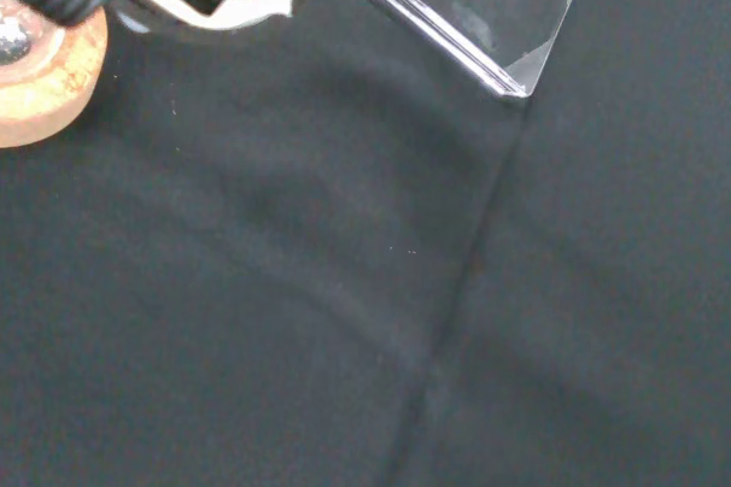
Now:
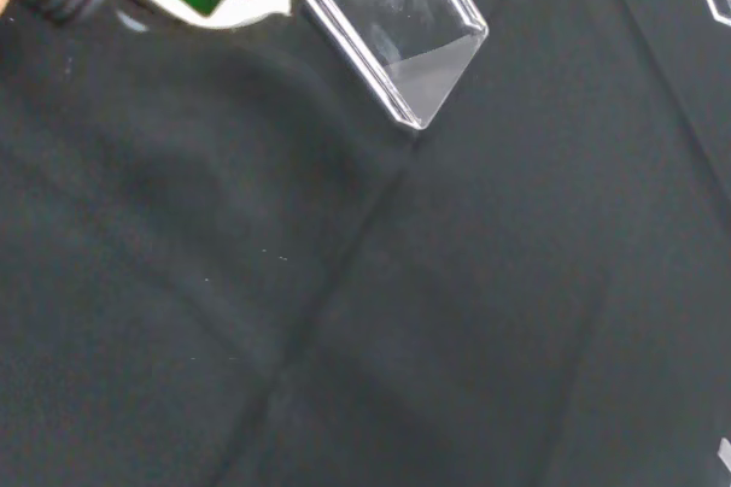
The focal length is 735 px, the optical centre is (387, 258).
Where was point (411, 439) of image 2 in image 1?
[588, 417]
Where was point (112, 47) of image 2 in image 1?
[208, 82]
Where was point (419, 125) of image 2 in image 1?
[524, 93]
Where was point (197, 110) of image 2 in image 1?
[297, 124]
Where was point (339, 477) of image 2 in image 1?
[517, 467]
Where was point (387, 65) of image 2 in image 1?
[478, 40]
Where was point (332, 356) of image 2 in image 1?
[482, 342]
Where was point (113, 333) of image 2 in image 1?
[261, 349]
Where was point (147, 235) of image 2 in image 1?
[275, 251]
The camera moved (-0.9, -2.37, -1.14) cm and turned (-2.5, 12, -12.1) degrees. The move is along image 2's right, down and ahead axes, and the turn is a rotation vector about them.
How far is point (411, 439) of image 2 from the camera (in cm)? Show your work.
In image 1: (588, 417)
Lens distortion: small
Corrected for the turn = (588, 417) rotated by (2.5, -12, 12.1) degrees = (397, 401)
Shift in y = 401 - 439 = -38 px
Pixels from centre = 401 - 258 = 143 px
Depth = (focal length * move down - pixels from centre * move ahead) / shift = (735 * (-2.37) - 143 * (-1.14)) / (-38) = (-1741.95 - (-163.02)) / (-38) = -1578.93 / (-38) = 41.6 cm
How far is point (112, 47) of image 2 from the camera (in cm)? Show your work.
In image 1: (208, 82)
Lens distortion: small
Corrected for the turn = (208, 82) rotated by (2.5, -12, 12.1) degrees = (81, -20)
Shift in y = -20 - 47 = -67 px
Pixels from centre = -20 - 258 = -278 px
Depth = (focal length * move down - pixels from centre * move ahead) / shift = (735 * (-2.37) - (-278) * (-1.14)) / (-67) = (-1741.95 - 316.92) / (-67) = -2058.87 / (-67) = 30.7 cm
